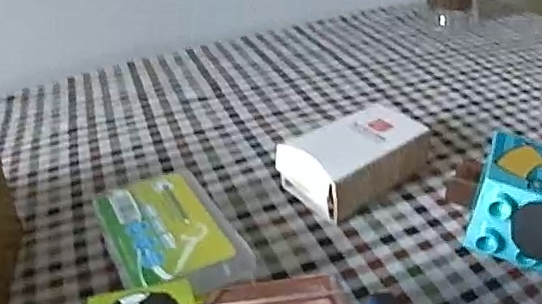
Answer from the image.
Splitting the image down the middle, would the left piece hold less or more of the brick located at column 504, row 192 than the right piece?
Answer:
Less.
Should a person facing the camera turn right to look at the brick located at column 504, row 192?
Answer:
No.
